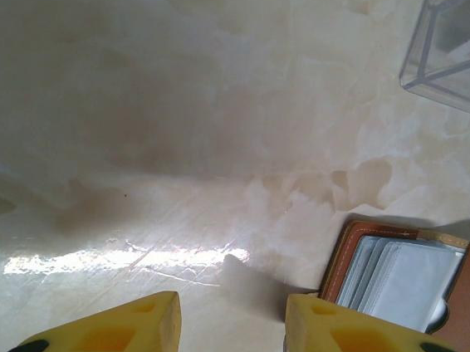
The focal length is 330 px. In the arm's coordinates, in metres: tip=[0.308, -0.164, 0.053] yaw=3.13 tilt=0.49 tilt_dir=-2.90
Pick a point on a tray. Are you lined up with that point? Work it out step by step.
Tray: at (457, 70)
Spot straight below the gripper: (186, 247)
Offset right in the picture: about 0.142 m
Offset up in the picture: about 0.066 m
Picture right, in the arm's axes = (cos(yaw), sin(yaw)) = (cos(3.13), sin(3.13)) = (-1.000, 0.012)
Picture up, in the arm's axes = (-sin(yaw), cos(yaw)) = (-0.012, -1.000)
Move = offset right * picture right + offset up * picture up = 0.142 * (-1.000, 0.012) + 0.066 * (-0.012, -1.000) = (-0.143, -0.064) m
Target = tip + move = (0.308, -0.164) + (-0.143, -0.064) = (0.165, -0.228) m
Distance to move = sqrt((-0.143)^2 + (-0.064)^2) = 0.157 m
Lined up (within 0.02 m)? 0.157 >= 0.02, so no
